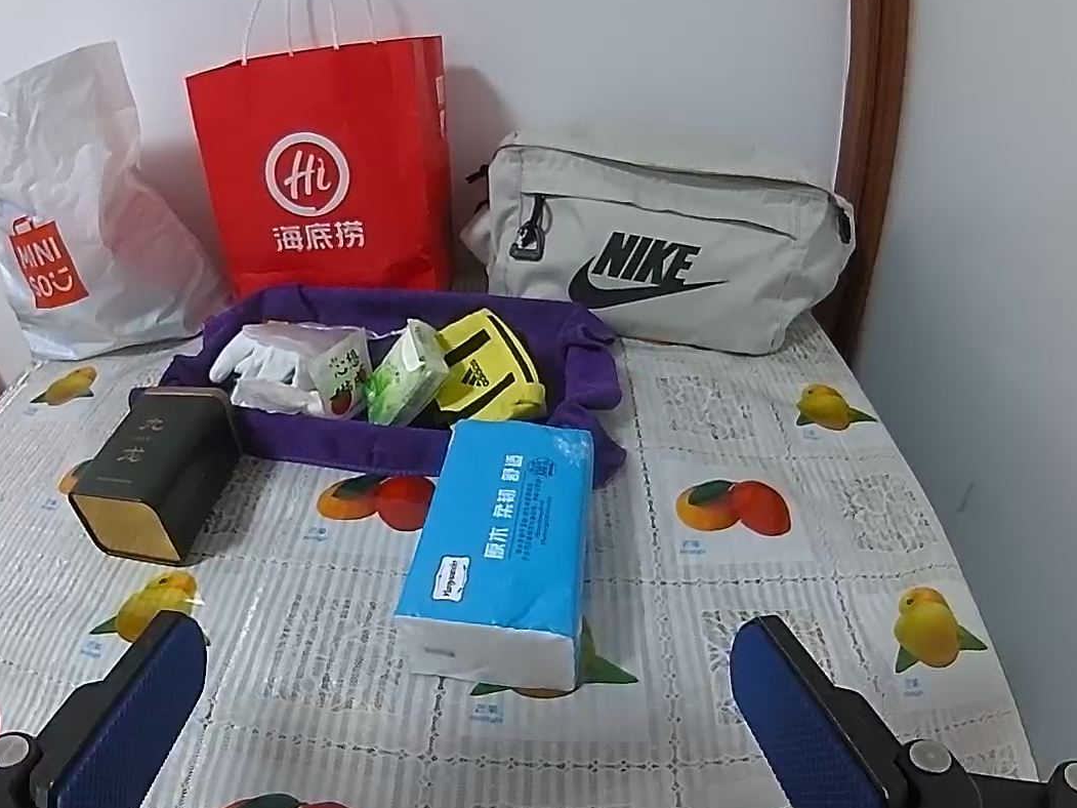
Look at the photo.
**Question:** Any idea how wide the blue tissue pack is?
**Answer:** around 9 cm

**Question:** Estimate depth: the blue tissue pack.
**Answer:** around 32 cm

